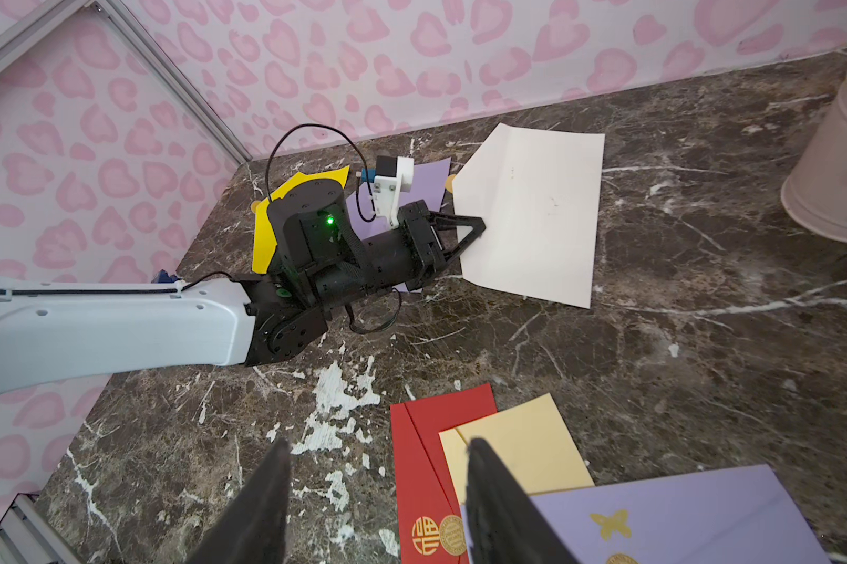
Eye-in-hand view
Q1. Is it an upward or downward move in the gripper's image to point at the lavender envelope at (721, 521)?
A1. down

Q2. Do we move right or left to line up with the lavender envelope at (721, 521)?
A2. right

Q3. Tell me the along-axis distance from the gripper's tips to the lavender envelope at (721, 521). Answer in inches. Leave out the unit.
A3. 3.2

